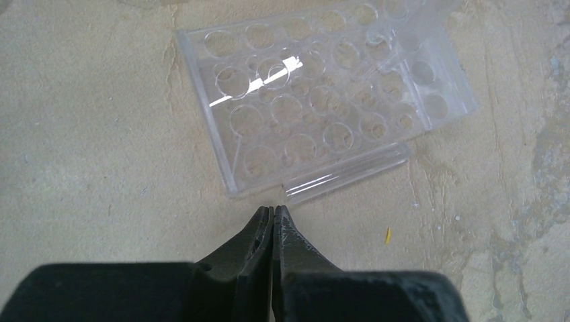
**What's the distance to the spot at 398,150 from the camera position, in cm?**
17.4 cm

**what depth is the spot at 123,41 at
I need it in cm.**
15.4 cm

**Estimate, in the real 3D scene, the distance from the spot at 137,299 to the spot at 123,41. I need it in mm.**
165 mm

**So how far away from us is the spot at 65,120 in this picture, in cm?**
14.2 cm

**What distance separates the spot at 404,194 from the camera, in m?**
0.171 m

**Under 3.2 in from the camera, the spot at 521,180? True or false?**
False

